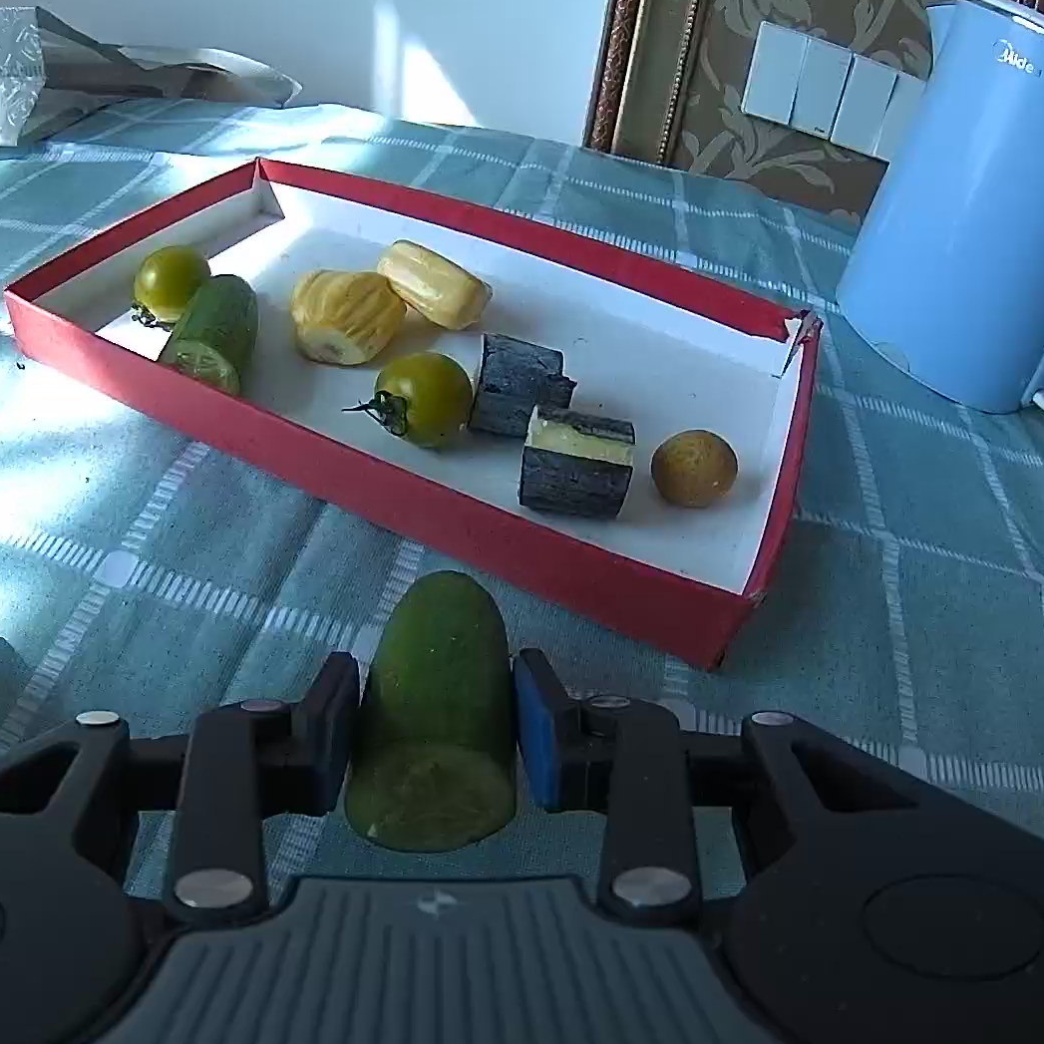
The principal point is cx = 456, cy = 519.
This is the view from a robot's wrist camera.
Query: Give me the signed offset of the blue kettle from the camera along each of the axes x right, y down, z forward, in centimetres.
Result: (29.8, -12.0, 32.5)
